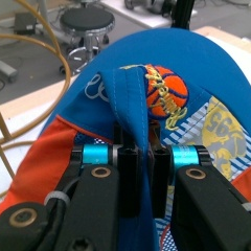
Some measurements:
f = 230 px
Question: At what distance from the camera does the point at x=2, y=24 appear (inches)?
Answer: It's 84.1 in away.

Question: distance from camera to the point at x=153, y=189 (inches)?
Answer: Depth: 3.4 in.

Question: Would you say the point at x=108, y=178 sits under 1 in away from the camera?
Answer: No

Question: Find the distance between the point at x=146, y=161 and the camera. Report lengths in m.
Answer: Roughly 0.089 m.

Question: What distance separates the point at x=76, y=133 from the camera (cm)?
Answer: The camera is 11.7 cm from the point at x=76, y=133.

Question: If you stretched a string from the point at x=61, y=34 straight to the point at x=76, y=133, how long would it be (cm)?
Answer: Just about 206.6 cm.

